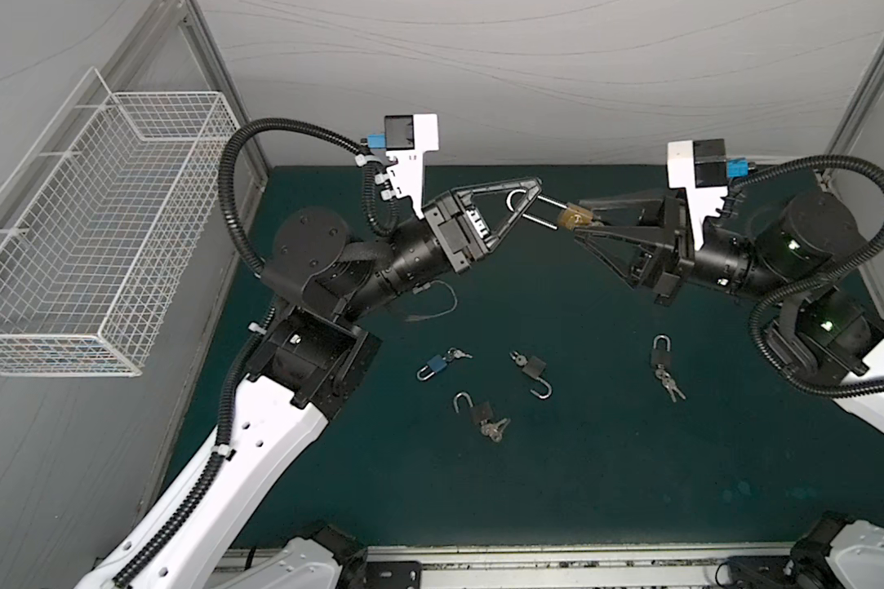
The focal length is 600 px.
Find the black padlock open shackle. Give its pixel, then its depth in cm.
(535, 366), 95.1 cm
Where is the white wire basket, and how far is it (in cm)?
(83, 253), 70.4 cm
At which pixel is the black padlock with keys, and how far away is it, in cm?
(483, 413), 90.3 cm
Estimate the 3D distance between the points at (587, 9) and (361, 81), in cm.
42.8
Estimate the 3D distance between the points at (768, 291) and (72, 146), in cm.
78.6
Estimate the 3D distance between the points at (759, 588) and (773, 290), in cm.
46.5
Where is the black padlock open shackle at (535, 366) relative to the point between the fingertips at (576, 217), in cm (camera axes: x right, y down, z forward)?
-3.2, 23.4, 39.6
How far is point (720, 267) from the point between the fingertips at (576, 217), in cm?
13.5
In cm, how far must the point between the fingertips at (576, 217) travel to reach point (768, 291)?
18.2
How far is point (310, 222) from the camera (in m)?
0.450
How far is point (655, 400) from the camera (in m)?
0.928
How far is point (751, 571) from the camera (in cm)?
76.4
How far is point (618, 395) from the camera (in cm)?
92.5
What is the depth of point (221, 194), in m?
0.420
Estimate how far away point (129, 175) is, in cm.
78.0
